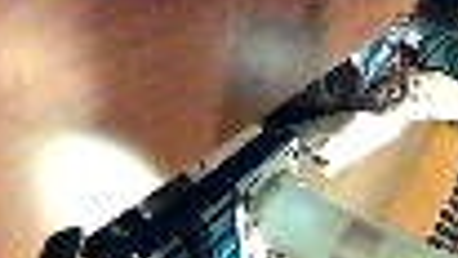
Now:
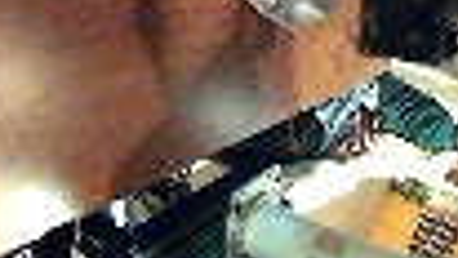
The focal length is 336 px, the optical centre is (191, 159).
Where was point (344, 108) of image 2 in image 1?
[381, 50]
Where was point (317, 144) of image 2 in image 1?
[352, 95]
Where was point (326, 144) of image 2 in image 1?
[362, 93]
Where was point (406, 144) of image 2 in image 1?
[454, 82]
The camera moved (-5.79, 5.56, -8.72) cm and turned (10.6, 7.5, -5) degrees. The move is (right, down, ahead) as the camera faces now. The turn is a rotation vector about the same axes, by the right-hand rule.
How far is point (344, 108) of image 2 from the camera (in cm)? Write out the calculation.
Match in image 1: (381, 50)
Lens distortion: too large to triangulate
Estimated depth ≈ 91.9 cm
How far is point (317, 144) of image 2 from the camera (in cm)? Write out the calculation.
Match in image 1: (352, 95)
Lens distortion: too large to triangulate
Estimated depth ≈ 93.3 cm
